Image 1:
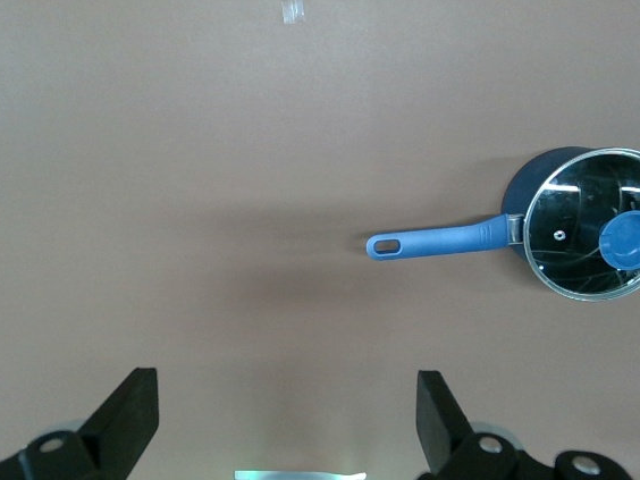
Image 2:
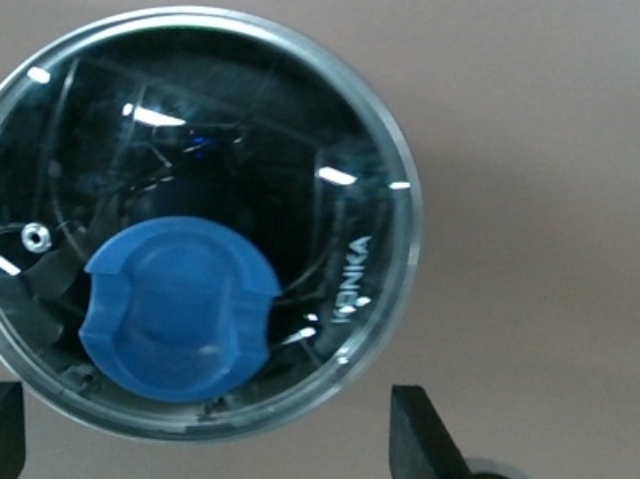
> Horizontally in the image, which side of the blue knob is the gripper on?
right
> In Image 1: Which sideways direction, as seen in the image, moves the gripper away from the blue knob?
left
